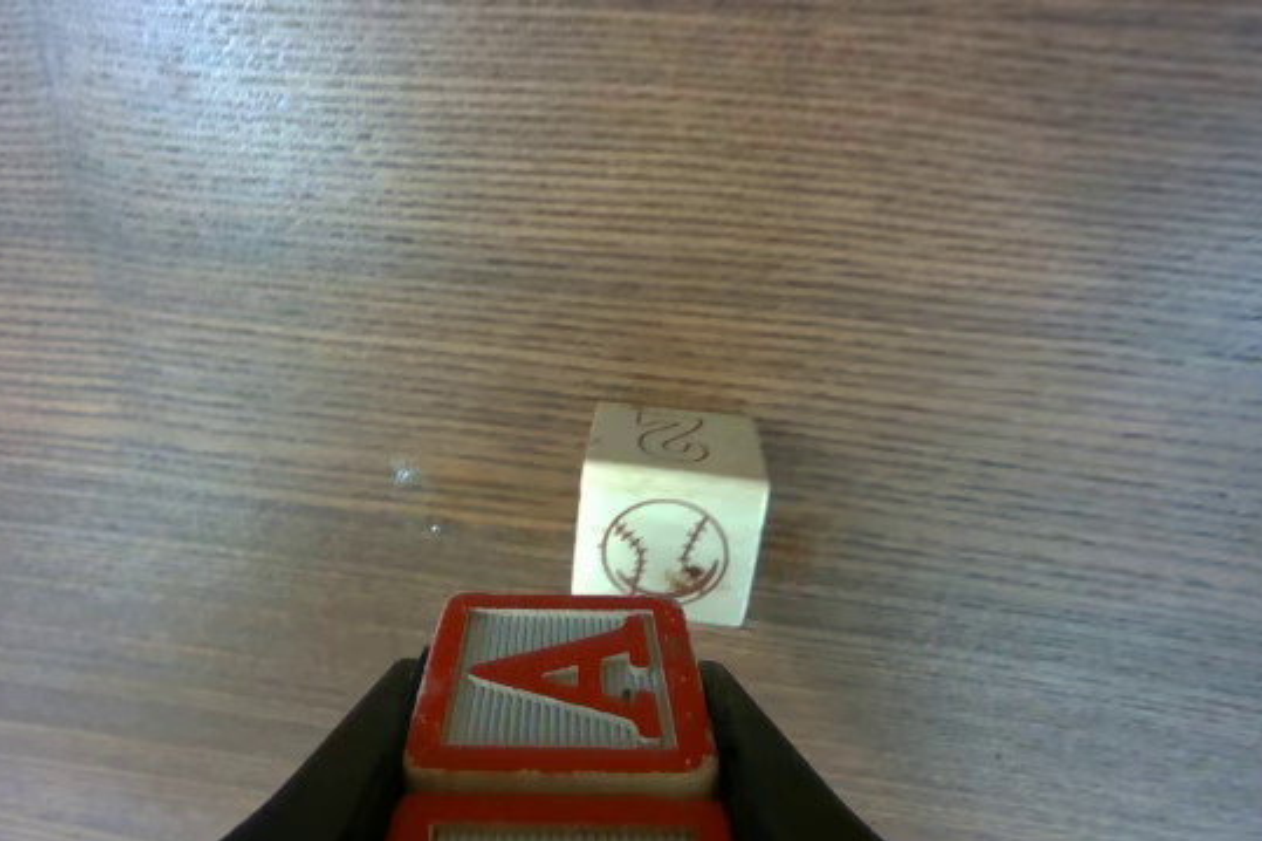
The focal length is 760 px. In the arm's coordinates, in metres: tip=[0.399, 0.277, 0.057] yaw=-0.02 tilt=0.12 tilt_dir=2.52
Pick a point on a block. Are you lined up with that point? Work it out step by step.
Block: pixel (673, 511)
Going straight down, the gripper lands at: (585, 559)
Gap right in the image ≈ 0.014 m
Gap up in the image ≈ 0.009 m
Image right, in the arm's axes = (cos(yaw), sin(yaw)) = (cos(-0.02), sin(-0.02)) = (1.000, -0.020)
Image up, in the arm's axes = (-sin(yaw), cos(yaw)) = (0.020, 1.000)
Move = gap right × image right + gap up × image up = 0.014 × (1.000, -0.020) + 0.009 × (0.020, 1.000) = (0.014, 0.009) m
New position = tip + move = (0.399, 0.277) + (0.014, 0.009) = (0.413, 0.286) m
Distance to move = √(0.014² + 0.009²) = 0.017 m
Lined up (within 0.02 m)? 0.017 < 0.02, so yes
